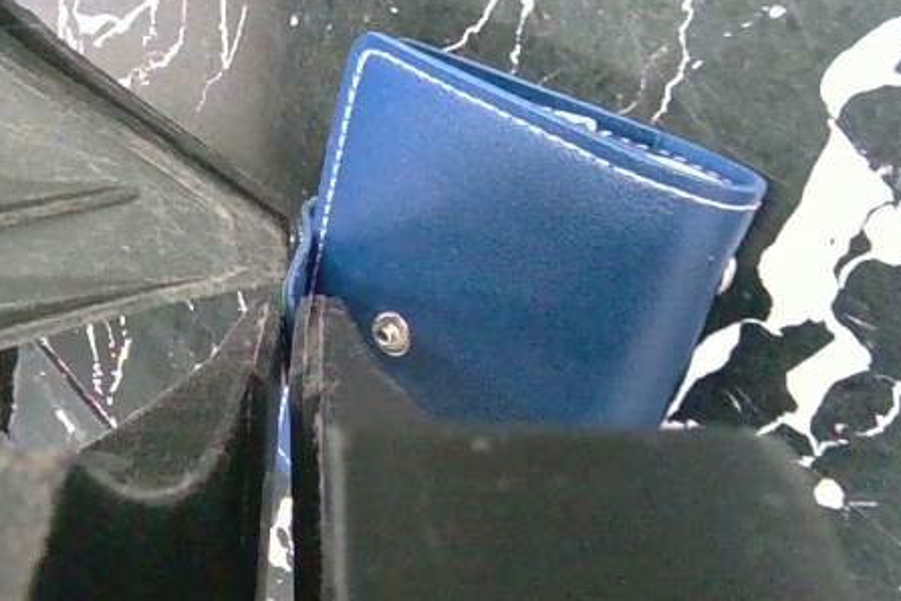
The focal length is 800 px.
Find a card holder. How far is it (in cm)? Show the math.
Position in the image: (525, 245)
Opposite edges: (322, 191), (701, 327)
Size in the image = sqrt((701 - 322)**2 + (327 - 191)**2) = 403 px
True size ~ 7.0 cm
Depth = focal length * true size / size in the image = 800 * 7.0 / 403 = 13.9 cm
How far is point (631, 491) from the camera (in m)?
0.033
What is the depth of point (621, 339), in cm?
12.2
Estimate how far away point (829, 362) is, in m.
0.120
